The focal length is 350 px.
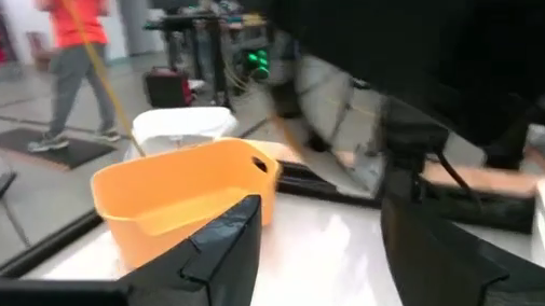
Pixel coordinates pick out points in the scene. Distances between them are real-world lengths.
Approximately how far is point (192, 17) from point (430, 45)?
3.849 m

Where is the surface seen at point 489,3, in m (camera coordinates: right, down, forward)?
(0.055, -0.038, 0.086)

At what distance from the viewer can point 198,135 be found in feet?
5.026

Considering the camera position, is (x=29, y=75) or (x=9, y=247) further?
(x=29, y=75)

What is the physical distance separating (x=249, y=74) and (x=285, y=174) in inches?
148.48

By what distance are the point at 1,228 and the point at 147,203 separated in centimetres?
211.0

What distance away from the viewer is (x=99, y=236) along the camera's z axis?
17.84 inches

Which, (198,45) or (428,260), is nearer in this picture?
(428,260)

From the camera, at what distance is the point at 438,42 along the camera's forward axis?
86 mm

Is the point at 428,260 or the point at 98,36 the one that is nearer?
the point at 428,260

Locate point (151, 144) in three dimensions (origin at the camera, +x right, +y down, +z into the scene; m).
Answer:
(-0.517, -0.035, 1.523)

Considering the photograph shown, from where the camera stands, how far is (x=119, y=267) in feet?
1.297

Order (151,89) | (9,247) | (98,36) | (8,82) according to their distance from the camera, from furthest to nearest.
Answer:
1. (8,82)
2. (151,89)
3. (98,36)
4. (9,247)

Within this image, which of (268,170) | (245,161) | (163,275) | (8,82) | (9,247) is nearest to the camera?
(163,275)

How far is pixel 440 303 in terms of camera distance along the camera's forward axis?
0.071 metres

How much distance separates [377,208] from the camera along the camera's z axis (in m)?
0.469

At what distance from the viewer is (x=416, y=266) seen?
0.269 ft

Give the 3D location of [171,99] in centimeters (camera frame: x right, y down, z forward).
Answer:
(-105.5, -55.8, 370.0)

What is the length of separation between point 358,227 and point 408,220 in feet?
1.195

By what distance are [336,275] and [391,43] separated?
1.051 ft

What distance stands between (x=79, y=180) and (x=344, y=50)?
2832 mm

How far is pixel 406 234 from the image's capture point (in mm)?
86

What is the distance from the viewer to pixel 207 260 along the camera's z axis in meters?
0.067
